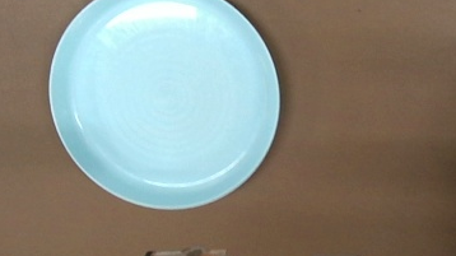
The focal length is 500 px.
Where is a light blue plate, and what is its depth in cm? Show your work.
Position in the image: (166, 93)
Edges: (50, 94), (278, 94)
Size in the image = 278 − 50 = 228 px
Actual size ≈ 18.4 cm
Distance from the camera = focal length × actual size ÷ size in the image = 500 × 18.4 ÷ 228 = 40.4 cm
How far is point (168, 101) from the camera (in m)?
0.411
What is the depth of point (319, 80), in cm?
41.2
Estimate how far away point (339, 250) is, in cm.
44.8
